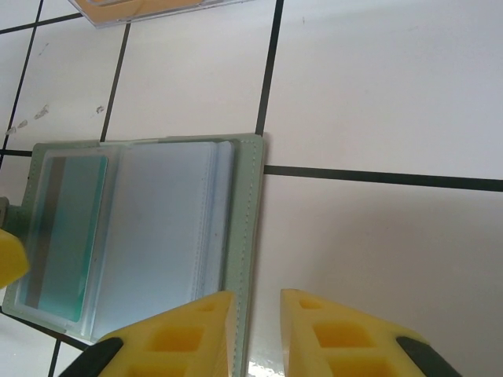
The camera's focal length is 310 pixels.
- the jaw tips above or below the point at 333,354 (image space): Above.
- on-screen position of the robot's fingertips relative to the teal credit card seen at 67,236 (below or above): Below.
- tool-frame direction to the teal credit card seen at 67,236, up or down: Down.
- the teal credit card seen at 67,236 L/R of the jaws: Left.
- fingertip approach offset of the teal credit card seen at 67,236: 0.071 m.
